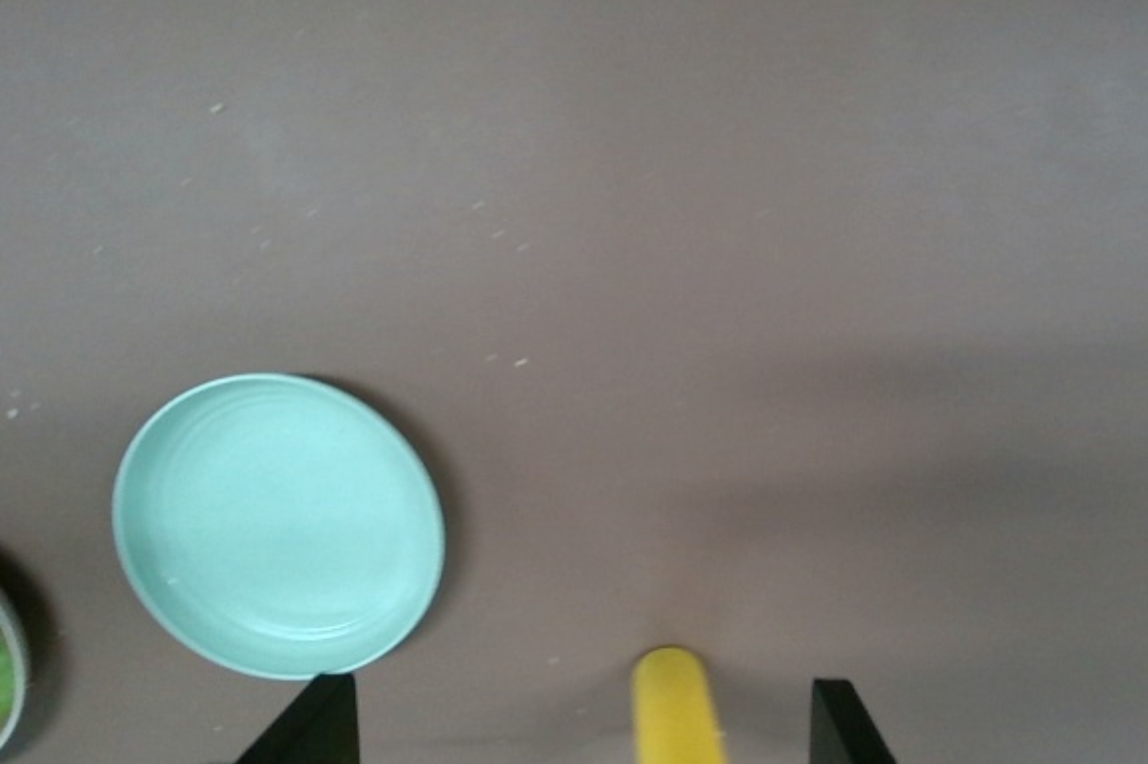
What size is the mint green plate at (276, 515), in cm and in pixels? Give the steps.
Actual span ≈ 20.1 cm
Edges: (114, 525), (442, 525)
Span in pixels = 442 - 114 = 328 px
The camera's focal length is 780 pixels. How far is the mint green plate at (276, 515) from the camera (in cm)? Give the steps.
Distance from the camera = focal length × actual span / span in pixels = 780 × 20.1 / 328 = 47.8 cm
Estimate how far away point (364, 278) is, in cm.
46.0
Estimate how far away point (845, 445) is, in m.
0.485
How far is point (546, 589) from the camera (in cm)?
50.7
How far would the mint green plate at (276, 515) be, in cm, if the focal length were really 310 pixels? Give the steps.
Distance from the camera = focal length × actual span / span in pixels = 310 × 20.1 / 328 = 19.0 cm
